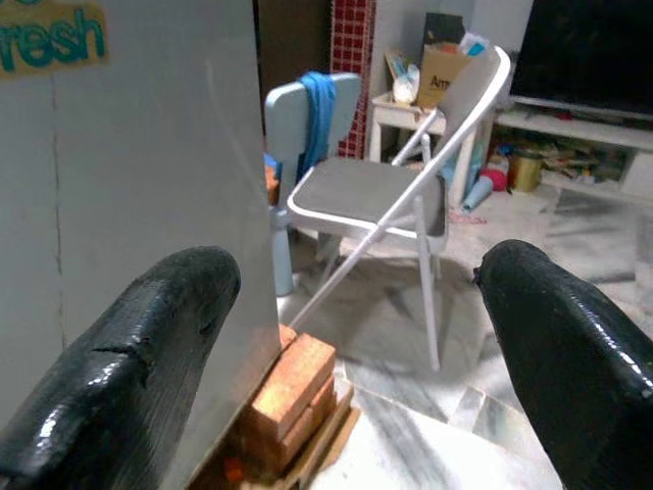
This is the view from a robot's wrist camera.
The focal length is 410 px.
From the camera's viewpoint, the farther of the surface at 259,235 and the surface at 336,233 is the surface at 336,233.
From where the picture was taken, the surface at 547,297 is about 0.07 metres away.
The depth at the surface at 430,394 is 0.98 metres.
Between the surface at 78,279 and the surface at 233,279, the lens is nearest to the surface at 233,279.
